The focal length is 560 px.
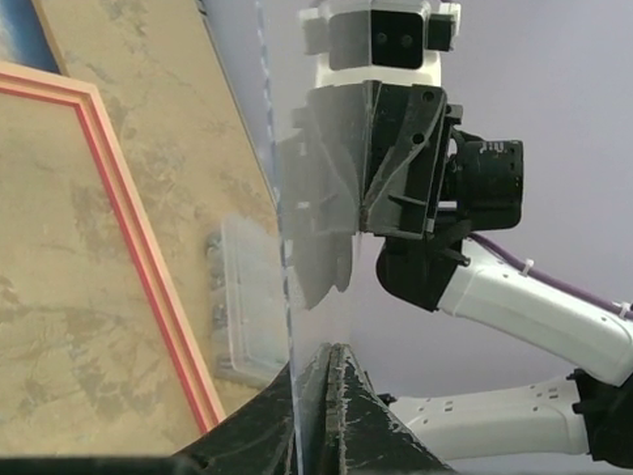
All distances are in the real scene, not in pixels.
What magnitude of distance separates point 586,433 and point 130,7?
2.435ft

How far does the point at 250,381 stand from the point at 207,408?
3.21 inches

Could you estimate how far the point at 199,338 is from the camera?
61.6 centimetres

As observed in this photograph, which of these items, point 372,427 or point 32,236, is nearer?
point 372,427

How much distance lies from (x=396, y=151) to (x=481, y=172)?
116mm

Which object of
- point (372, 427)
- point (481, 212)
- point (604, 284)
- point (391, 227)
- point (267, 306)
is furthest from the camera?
point (604, 284)

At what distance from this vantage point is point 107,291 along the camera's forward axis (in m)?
0.535

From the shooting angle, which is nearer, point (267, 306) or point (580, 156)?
point (267, 306)

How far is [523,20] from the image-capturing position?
0.800 meters

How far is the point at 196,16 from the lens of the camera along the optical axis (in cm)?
92.6

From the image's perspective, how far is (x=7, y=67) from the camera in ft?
1.713

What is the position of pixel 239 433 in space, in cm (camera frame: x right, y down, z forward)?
(-1.1, 3.0, 8.5)

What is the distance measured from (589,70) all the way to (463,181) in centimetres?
46.6

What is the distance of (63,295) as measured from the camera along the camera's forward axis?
0.492 metres

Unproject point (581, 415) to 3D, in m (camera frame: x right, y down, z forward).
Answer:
(0.241, 0.161, 0.485)

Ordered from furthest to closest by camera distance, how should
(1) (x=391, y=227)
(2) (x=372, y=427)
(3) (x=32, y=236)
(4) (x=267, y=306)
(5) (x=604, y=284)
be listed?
(5) (x=604, y=284) > (4) (x=267, y=306) > (3) (x=32, y=236) > (1) (x=391, y=227) > (2) (x=372, y=427)

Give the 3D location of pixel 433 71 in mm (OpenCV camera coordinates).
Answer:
(83, -117, 394)

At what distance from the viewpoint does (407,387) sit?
0.896 m

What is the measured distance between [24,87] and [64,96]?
43mm

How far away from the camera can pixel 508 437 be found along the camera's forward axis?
513mm

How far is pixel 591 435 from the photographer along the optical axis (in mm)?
478

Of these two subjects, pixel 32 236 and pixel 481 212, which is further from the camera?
pixel 32 236

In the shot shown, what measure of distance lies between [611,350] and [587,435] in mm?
87
